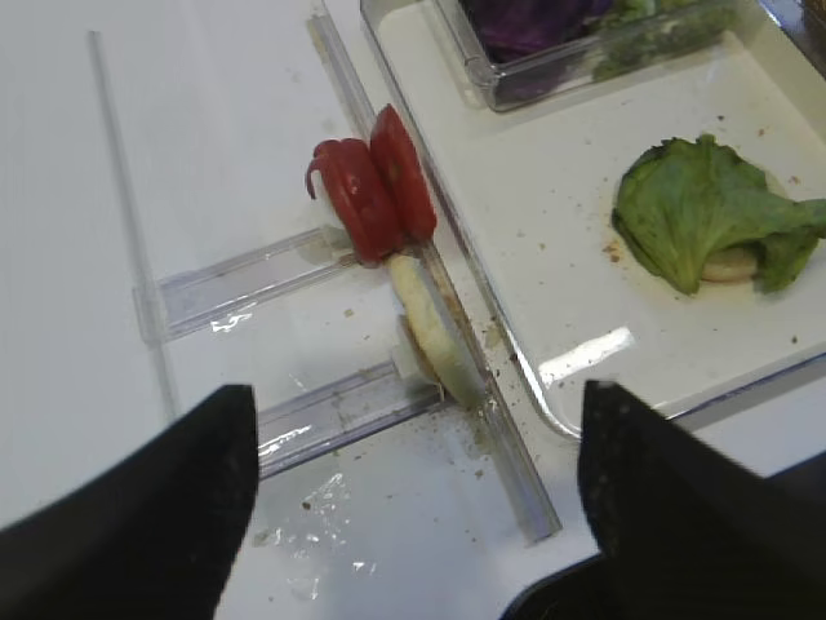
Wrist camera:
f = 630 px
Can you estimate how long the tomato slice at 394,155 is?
7.8 cm
